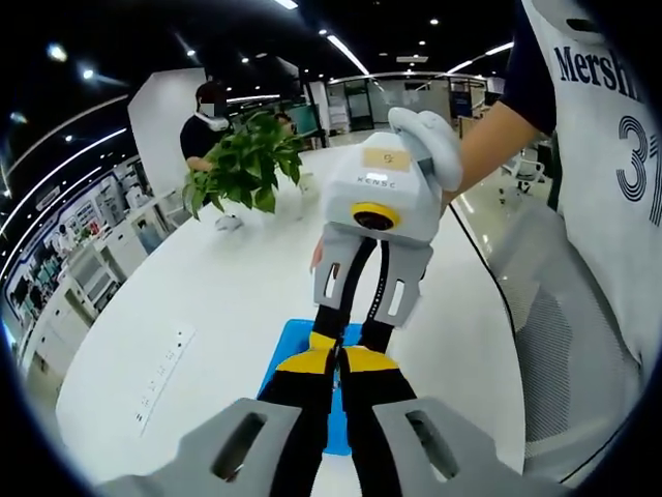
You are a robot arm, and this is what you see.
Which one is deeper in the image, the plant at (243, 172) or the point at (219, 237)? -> The point at (219, 237) is the farther one.
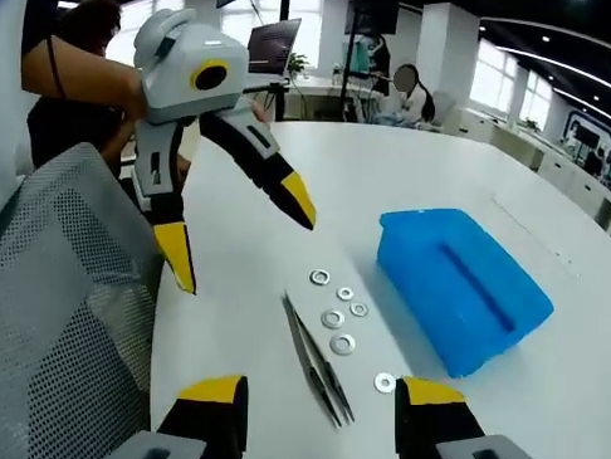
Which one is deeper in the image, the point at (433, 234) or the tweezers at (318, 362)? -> The point at (433, 234) is the farther one.
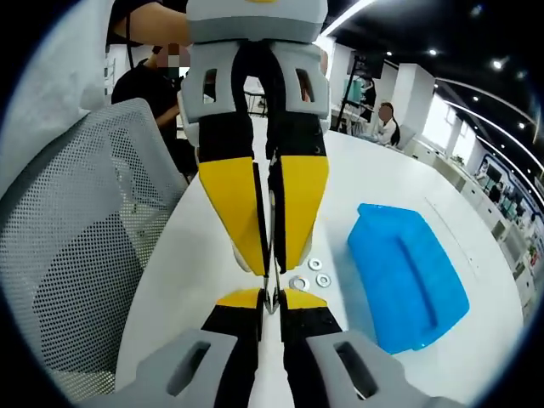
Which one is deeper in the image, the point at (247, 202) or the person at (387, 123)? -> The person at (387, 123) is the farther one.
